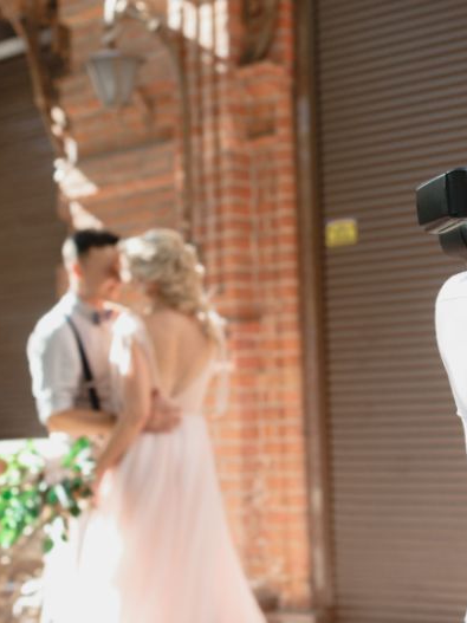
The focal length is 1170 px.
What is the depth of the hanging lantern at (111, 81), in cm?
589.5
